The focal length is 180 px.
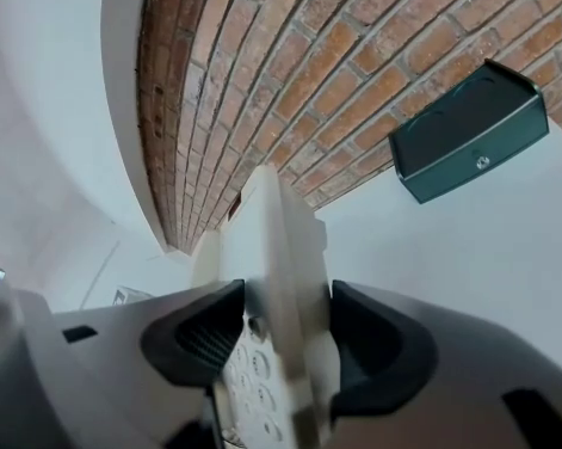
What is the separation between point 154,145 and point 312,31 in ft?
2.295

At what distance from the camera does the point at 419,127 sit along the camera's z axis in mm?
245

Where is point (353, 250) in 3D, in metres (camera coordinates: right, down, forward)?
(0.159, 0.059, 0.385)

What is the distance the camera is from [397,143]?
0.280 m

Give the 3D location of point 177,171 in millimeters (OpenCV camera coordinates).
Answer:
(-458, -220, 708)

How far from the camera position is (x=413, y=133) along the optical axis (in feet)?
0.837

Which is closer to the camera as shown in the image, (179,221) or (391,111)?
(391,111)

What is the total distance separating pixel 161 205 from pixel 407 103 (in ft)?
4.676

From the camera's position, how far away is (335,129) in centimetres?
34.7

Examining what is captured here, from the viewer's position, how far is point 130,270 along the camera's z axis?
2231mm

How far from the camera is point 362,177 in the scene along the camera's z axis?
436 millimetres

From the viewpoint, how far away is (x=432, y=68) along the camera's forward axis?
0.578 feet

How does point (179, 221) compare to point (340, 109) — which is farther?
point (179, 221)

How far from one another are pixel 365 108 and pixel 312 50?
15.0cm

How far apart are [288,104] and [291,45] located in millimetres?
121

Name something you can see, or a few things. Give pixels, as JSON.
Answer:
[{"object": "dark green box", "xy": [470, 135]}, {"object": "keypad", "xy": [253, 379]}]

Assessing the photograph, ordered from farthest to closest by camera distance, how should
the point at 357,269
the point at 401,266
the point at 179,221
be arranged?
the point at 179,221
the point at 357,269
the point at 401,266

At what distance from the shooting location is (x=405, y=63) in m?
0.191
